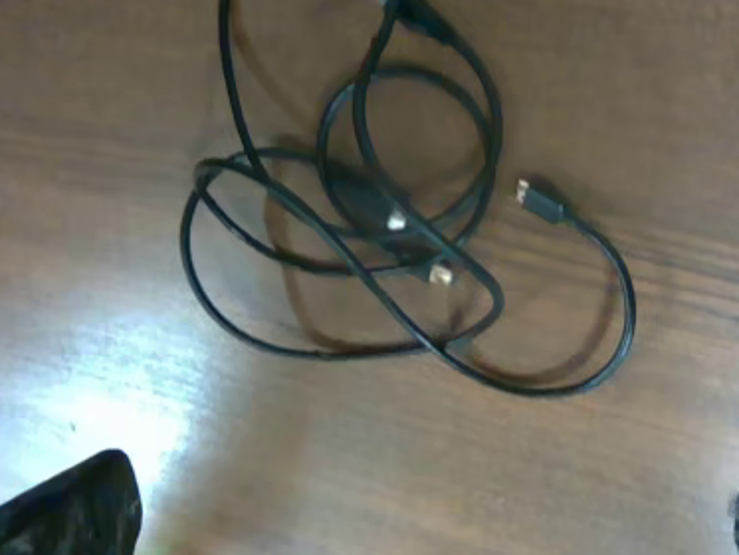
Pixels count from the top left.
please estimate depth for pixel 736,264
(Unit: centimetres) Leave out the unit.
30.1
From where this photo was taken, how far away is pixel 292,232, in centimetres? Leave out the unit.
39.4
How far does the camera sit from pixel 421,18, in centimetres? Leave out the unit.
33.4
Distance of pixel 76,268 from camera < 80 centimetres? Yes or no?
Yes.
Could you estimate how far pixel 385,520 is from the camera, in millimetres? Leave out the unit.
412
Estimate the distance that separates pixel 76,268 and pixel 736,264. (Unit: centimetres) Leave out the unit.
41.6
